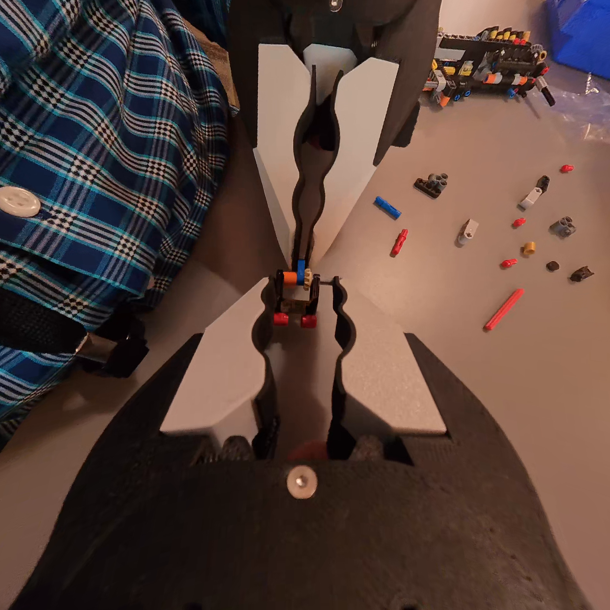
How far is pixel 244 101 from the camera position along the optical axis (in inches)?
4.73

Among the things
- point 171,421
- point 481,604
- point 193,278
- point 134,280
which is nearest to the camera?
point 481,604

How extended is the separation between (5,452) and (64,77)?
0.543ft

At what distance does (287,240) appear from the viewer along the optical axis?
14.0 cm

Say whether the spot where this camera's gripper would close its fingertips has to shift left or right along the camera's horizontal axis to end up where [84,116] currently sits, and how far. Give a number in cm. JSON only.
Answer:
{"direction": "left", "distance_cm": 7.8}

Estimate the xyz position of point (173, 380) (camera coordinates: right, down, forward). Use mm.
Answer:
(-38, 22, 74)

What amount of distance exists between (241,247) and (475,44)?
0.319 m

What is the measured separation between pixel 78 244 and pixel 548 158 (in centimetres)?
38.7

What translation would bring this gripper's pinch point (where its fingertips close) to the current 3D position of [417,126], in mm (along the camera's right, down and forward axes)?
(110, -161, 99)

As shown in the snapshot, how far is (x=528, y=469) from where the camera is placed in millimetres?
150

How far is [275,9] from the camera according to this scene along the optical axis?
0.109 m

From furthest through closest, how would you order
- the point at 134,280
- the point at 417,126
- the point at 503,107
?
the point at 503,107 → the point at 417,126 → the point at 134,280

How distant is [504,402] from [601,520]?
2.96 inches

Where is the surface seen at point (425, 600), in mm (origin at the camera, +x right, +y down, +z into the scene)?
(17, 43, 37)

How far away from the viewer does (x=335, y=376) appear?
0.077 meters

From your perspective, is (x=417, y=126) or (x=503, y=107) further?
(x=503, y=107)

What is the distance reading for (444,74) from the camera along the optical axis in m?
0.263

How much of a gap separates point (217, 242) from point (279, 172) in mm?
74

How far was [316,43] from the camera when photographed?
123 mm

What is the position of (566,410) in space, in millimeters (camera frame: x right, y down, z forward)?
(169, 69, 166)

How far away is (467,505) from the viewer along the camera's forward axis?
47mm

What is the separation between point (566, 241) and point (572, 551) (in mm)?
219

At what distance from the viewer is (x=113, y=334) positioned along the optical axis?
0.118m

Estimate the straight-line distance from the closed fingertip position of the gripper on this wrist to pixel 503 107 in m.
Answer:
0.322

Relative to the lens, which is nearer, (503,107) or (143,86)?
(143,86)

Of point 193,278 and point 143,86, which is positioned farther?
point 193,278

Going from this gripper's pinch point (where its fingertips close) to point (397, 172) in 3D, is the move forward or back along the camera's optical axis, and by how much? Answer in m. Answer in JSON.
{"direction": "forward", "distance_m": 0.073}
